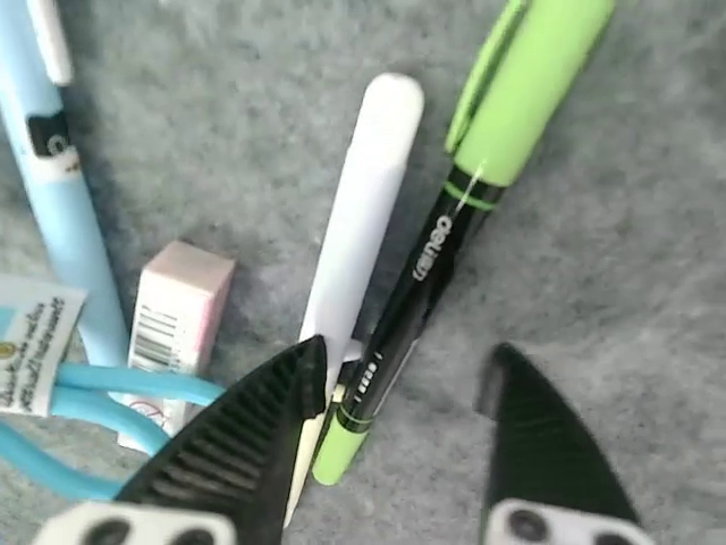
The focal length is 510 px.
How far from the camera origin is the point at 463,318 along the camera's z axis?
11.8 centimetres

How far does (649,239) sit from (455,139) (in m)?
0.04

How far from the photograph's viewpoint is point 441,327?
4.72 inches

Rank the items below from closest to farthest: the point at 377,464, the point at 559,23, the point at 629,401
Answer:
the point at 559,23 → the point at 629,401 → the point at 377,464

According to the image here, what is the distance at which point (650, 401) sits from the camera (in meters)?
0.13

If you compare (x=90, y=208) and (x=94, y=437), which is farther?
(x=94, y=437)

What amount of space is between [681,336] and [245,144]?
0.10 meters

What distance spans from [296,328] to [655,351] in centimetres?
8.4

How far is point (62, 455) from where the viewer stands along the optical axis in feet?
0.53

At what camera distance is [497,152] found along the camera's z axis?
89 mm

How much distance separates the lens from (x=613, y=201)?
100 millimetres

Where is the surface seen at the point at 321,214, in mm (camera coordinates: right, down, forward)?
(-11, -12, 107)

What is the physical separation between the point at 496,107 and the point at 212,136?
5.4cm

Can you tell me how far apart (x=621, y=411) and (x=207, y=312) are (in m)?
0.10

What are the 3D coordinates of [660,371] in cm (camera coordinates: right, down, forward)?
(6.8, 2.3, 12.1)

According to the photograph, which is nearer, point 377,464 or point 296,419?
point 296,419

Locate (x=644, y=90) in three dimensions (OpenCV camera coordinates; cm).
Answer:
(4.7, -3.2, 8.9)

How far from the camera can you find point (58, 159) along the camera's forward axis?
4.09 inches

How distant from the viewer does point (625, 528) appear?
2.94 inches

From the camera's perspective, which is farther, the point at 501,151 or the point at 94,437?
the point at 94,437

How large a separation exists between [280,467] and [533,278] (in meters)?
0.07

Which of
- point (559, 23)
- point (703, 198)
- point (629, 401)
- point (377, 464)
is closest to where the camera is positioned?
point (559, 23)

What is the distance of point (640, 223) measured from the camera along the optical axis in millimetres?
102
